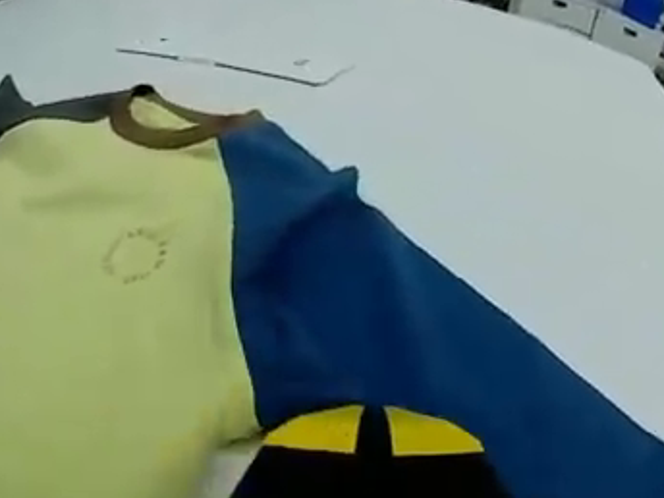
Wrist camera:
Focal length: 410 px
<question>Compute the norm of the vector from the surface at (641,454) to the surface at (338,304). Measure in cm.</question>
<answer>15.2cm</answer>
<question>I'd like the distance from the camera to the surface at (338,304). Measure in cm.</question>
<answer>17.4cm</answer>
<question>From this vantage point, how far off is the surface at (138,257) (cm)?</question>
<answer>18.3cm</answer>
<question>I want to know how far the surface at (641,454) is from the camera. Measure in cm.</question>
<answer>12.0cm</answer>
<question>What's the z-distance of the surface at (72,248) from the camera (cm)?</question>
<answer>18.4cm</answer>
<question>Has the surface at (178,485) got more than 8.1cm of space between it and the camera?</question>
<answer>yes</answer>
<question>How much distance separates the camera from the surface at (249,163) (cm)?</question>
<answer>23.7cm</answer>
